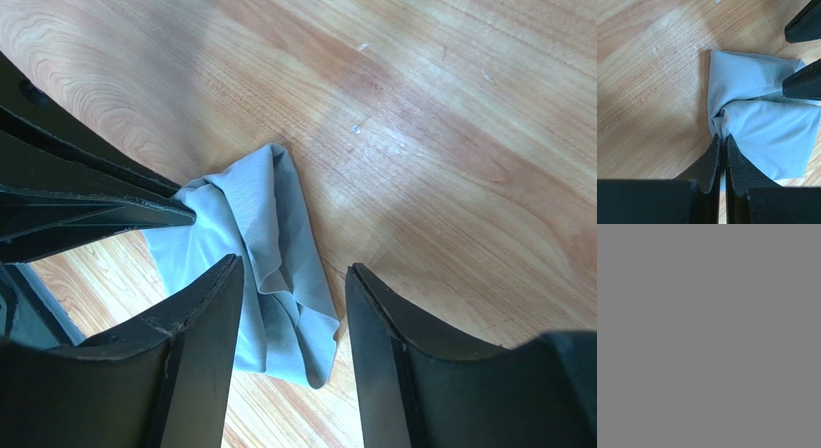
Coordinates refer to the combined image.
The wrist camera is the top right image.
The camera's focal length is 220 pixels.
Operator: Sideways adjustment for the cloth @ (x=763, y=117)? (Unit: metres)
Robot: right: 0.026 m
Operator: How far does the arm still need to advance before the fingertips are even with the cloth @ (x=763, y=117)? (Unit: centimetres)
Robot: 1.1 cm
